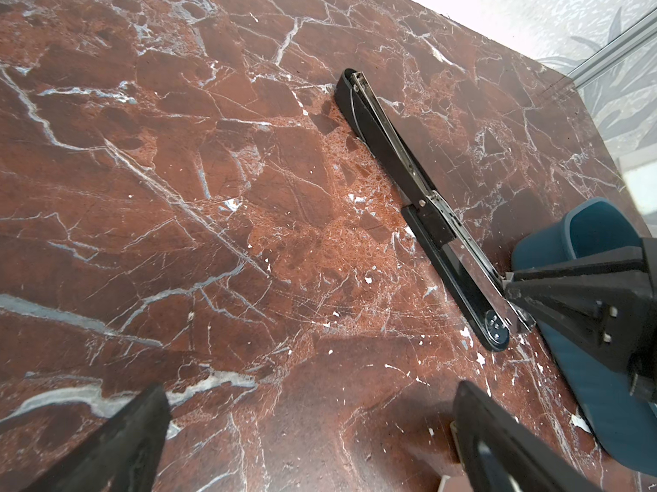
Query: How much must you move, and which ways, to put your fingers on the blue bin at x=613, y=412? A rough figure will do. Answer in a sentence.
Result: You'd move 0.28 m to the right, 0.17 m down and 0.10 m forward.
